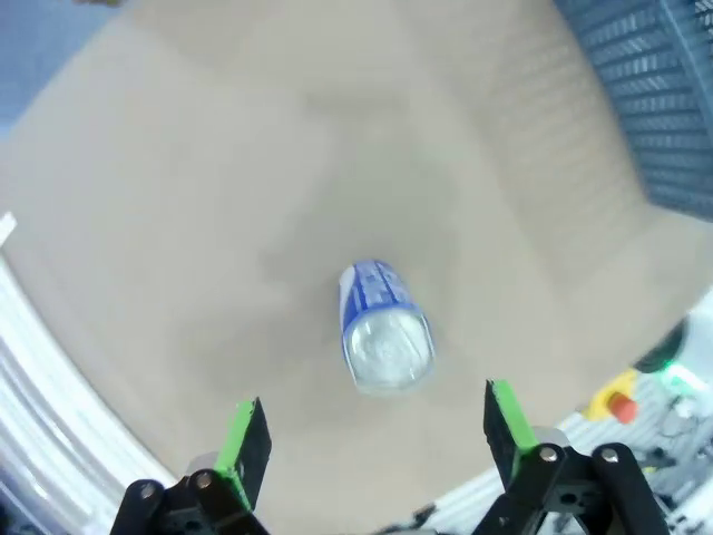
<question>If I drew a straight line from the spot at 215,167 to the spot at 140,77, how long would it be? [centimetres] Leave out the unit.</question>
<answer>11</answer>
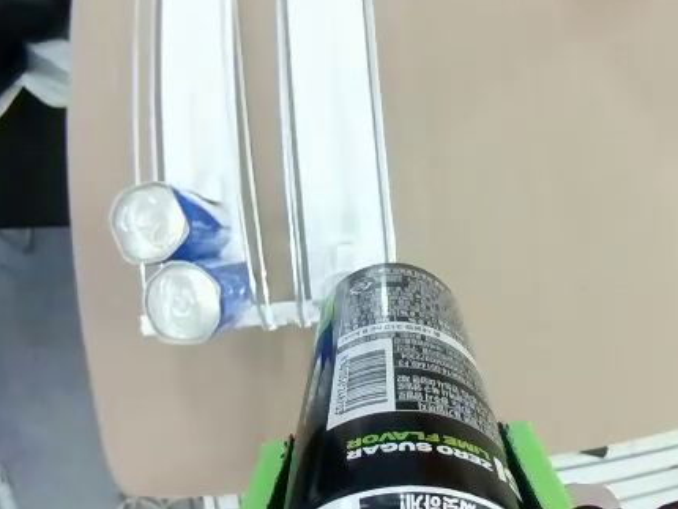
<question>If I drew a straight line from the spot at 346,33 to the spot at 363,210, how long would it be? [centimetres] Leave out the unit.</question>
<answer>16</answer>
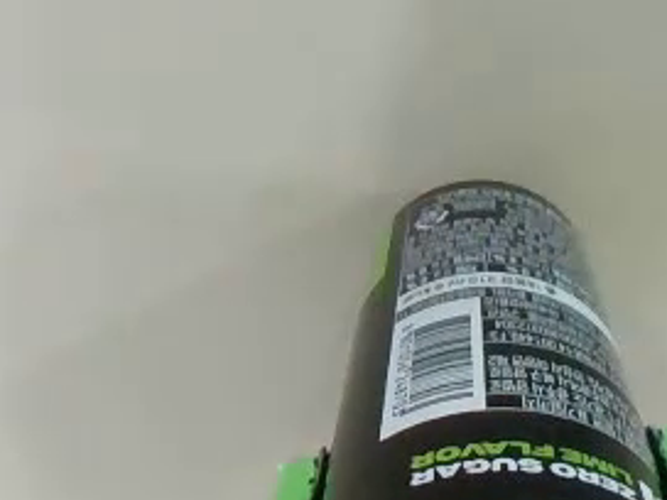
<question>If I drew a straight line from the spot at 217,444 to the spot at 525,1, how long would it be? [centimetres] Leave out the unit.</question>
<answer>16</answer>
